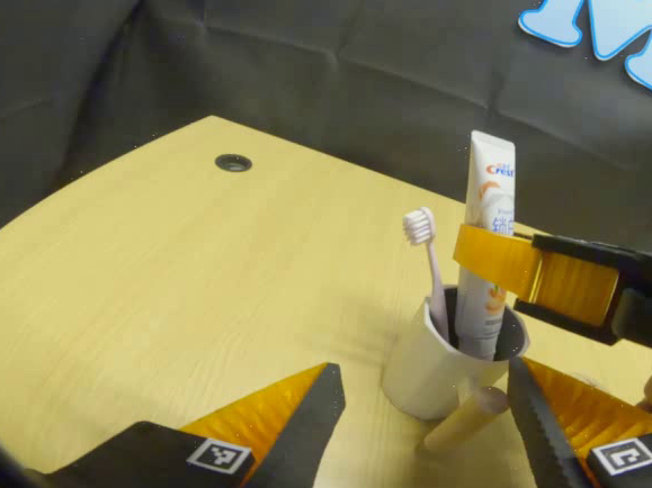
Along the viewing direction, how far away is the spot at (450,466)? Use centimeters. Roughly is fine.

Close to 22 centimeters.

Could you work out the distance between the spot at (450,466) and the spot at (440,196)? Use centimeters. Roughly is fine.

Somewhere around 52 centimeters.

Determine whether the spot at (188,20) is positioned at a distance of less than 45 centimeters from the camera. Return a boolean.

False

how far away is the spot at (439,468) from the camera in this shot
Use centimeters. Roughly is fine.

That's 22 centimeters.

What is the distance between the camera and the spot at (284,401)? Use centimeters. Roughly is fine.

Somewhere near 12 centimeters.

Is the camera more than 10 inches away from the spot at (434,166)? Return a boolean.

True

